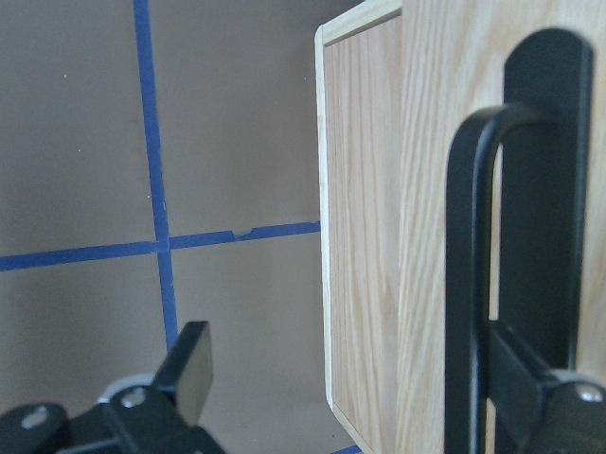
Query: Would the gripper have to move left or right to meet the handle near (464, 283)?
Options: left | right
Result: right
